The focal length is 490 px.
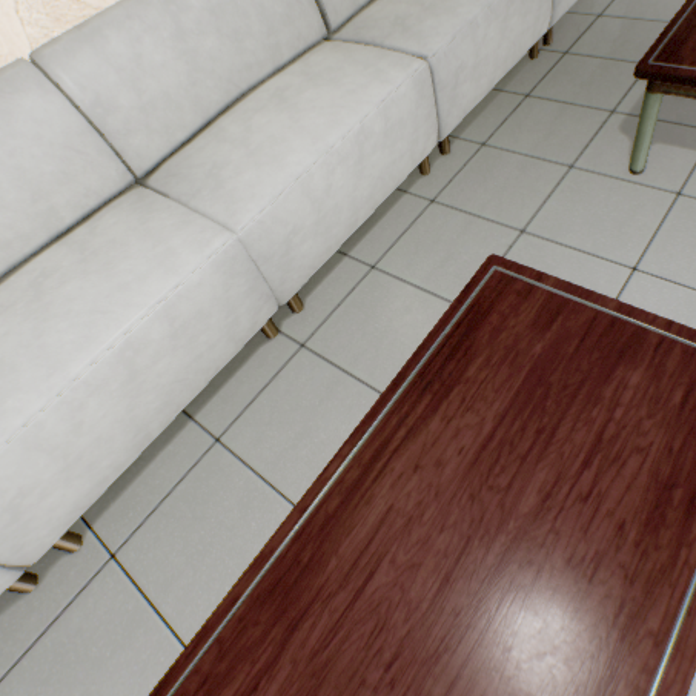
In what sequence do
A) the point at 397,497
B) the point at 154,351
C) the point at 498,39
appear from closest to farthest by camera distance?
the point at 397,497 → the point at 154,351 → the point at 498,39

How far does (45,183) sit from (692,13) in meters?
2.67

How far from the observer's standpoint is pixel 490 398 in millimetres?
1210

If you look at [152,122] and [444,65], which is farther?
[444,65]

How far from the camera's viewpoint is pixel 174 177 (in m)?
1.97

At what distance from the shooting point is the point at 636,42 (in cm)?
272

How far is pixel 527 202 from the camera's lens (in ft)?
7.37

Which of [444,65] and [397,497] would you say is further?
[444,65]

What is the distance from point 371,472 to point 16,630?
145 cm

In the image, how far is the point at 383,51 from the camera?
2154mm

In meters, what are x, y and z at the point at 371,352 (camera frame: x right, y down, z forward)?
(0.10, 0.01, 2.03)

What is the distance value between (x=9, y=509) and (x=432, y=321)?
1524 millimetres

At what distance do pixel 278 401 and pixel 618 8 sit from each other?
3.37m

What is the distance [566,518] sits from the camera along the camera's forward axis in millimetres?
1026

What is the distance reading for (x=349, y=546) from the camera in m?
1.12

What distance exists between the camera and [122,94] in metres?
1.86

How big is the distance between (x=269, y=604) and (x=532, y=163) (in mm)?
2249

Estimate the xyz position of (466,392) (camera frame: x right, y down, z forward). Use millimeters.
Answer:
(303, 109, 1237)

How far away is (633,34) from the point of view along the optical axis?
277cm

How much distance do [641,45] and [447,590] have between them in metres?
3.26

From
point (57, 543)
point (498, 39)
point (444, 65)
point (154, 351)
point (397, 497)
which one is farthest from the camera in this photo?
point (498, 39)

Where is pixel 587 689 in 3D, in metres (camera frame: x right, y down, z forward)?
(0.42, 0.59, 0.88)

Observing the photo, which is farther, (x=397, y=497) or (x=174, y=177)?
(x=174, y=177)
